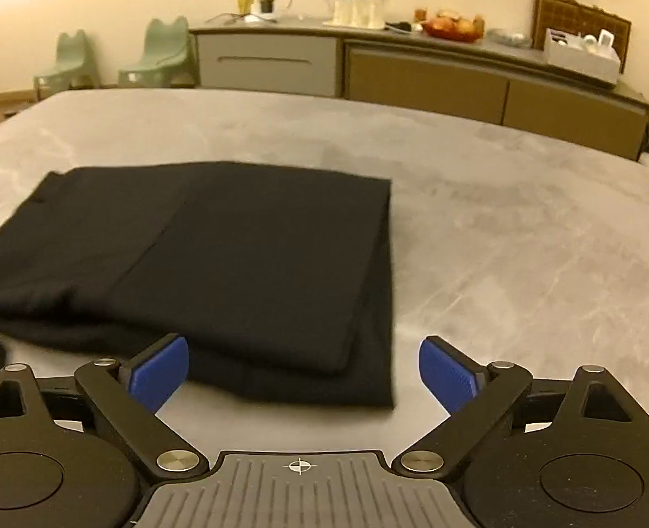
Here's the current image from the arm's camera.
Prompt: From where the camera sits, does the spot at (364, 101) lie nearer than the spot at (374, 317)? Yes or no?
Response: no

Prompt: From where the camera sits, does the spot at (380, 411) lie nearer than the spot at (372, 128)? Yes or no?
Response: yes

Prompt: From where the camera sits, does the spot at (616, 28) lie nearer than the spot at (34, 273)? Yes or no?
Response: no

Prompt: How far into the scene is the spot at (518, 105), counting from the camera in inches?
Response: 51

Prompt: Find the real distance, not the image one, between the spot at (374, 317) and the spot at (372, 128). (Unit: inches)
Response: 13

